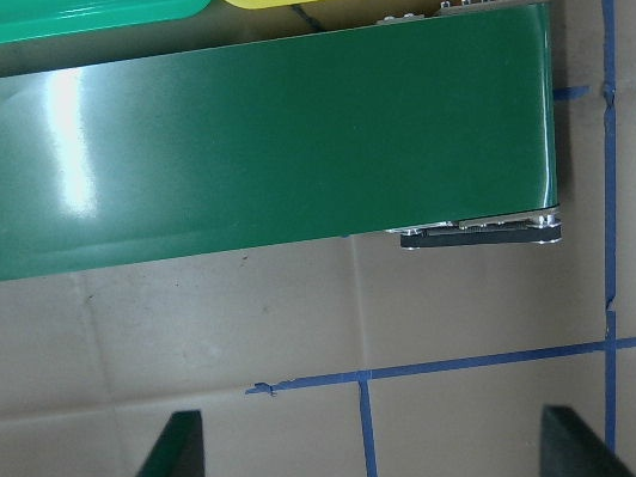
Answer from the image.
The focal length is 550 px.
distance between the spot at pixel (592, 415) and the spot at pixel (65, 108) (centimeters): 54.8
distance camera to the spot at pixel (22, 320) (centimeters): 52.2
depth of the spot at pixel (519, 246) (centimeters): 50.1
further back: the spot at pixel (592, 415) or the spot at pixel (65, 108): spot at pixel (592, 415)
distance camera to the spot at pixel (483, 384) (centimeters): 53.7
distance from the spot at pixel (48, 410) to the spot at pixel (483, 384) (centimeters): 42.2
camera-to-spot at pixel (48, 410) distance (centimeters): 54.6
